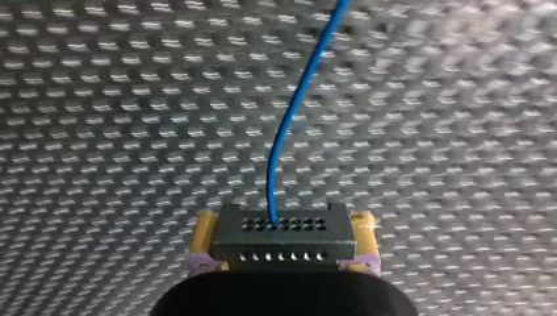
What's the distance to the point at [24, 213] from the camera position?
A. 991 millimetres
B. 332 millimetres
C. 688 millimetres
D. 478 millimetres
B
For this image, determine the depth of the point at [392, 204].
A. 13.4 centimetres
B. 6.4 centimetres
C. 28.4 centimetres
C
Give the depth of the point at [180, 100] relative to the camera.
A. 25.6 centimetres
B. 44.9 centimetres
A
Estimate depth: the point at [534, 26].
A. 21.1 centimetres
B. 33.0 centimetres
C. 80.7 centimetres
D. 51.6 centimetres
A
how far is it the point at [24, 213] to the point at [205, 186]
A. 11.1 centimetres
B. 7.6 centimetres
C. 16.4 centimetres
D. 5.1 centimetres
C
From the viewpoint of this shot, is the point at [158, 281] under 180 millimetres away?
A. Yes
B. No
B
